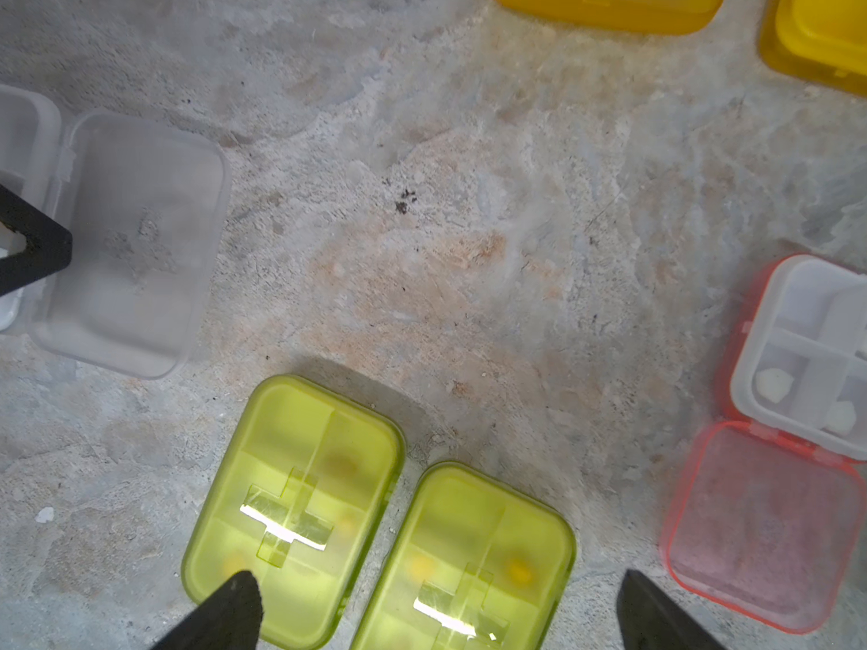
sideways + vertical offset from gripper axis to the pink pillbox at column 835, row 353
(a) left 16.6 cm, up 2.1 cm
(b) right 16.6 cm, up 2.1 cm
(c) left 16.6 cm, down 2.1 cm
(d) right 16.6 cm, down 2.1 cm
b
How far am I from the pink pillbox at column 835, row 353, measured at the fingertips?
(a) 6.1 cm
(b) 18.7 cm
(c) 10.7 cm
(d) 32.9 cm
b
